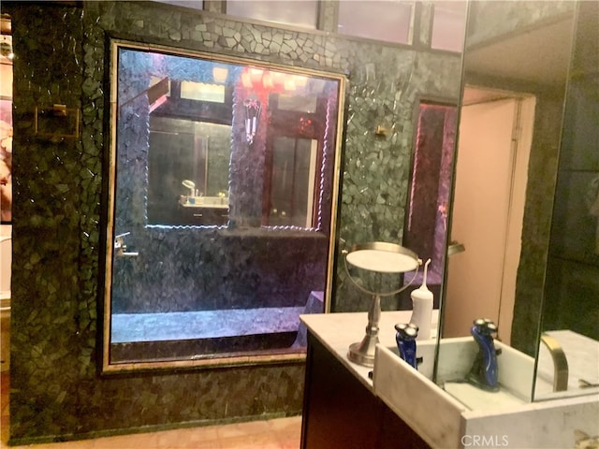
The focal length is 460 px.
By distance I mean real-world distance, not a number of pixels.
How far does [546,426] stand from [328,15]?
7.83ft

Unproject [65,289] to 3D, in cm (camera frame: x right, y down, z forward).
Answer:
(-121, 34, 239)

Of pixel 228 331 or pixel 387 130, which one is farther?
pixel 228 331

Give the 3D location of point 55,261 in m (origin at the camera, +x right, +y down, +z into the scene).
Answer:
(-1.25, 0.19, 2.37)

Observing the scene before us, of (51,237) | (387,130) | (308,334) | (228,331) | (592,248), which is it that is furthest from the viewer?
(228,331)

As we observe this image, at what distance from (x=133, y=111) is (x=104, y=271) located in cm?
162

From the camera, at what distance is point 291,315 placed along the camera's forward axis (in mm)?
3932

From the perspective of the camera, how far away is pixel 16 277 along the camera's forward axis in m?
2.32

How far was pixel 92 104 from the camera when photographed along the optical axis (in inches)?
91.9

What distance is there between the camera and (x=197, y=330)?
358 cm

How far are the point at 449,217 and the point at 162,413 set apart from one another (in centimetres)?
207

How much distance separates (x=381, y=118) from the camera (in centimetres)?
284

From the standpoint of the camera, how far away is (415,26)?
285 cm

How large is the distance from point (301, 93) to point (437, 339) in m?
2.79

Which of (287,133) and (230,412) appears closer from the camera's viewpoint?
(230,412)

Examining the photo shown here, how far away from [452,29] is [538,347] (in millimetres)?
2465

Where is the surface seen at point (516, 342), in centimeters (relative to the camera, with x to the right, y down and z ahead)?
(54, 29, 115)

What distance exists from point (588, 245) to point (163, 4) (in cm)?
221

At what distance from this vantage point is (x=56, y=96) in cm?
229

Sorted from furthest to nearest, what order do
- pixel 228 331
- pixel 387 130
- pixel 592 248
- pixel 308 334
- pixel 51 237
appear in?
pixel 228 331
pixel 387 130
pixel 51 237
pixel 308 334
pixel 592 248

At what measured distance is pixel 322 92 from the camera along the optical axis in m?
3.30

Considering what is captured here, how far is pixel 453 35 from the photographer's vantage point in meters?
2.96

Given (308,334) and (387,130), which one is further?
(387,130)
